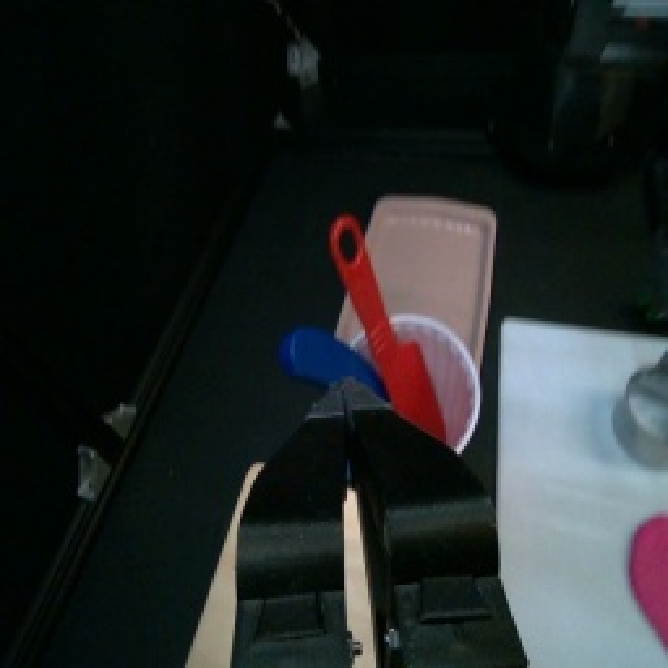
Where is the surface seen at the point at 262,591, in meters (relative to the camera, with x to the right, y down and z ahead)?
(-0.012, 0.031, 0.065)

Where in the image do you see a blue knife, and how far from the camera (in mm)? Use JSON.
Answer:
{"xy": [319, 353], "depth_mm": 260}

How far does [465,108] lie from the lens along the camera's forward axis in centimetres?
60.2

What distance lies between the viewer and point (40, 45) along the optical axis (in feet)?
1.045

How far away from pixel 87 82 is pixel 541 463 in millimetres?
466

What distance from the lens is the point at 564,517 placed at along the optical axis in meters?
0.320

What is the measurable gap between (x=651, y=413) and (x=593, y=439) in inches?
1.77

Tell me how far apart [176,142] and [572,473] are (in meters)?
0.472

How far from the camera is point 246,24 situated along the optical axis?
570 mm

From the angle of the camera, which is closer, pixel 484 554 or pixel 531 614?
pixel 484 554

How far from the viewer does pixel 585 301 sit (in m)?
0.413

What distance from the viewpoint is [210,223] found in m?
0.535

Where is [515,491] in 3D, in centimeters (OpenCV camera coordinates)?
(15.0, 9.7, 33.5)

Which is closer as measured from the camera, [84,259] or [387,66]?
[84,259]

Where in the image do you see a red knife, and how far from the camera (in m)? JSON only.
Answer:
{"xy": [364, 303], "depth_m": 0.281}

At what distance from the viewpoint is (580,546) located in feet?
1.011

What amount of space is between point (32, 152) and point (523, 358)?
44.6 centimetres

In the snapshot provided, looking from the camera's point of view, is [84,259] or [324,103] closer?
[84,259]

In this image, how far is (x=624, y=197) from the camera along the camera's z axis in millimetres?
469
